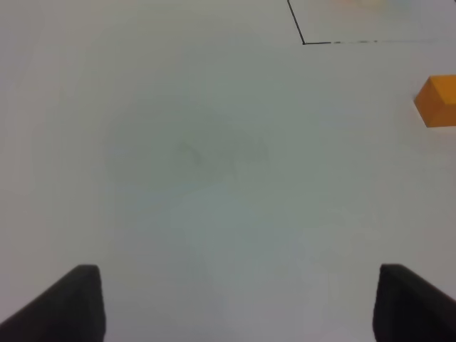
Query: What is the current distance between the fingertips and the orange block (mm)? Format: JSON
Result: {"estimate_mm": 382}
